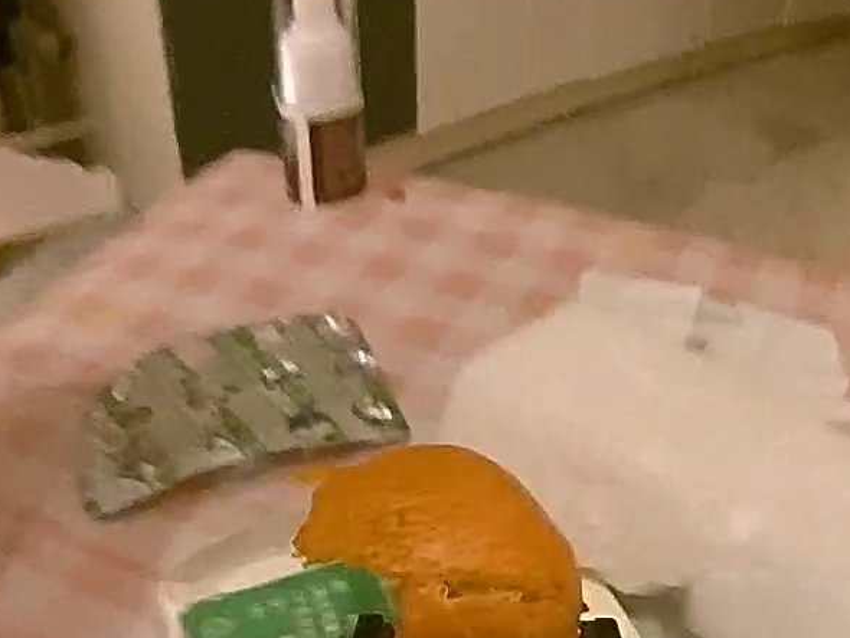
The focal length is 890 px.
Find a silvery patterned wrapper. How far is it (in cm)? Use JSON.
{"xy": [261, 391], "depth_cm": 23.6}
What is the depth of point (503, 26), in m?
1.249
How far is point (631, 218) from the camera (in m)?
1.214
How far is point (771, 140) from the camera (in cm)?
146.6
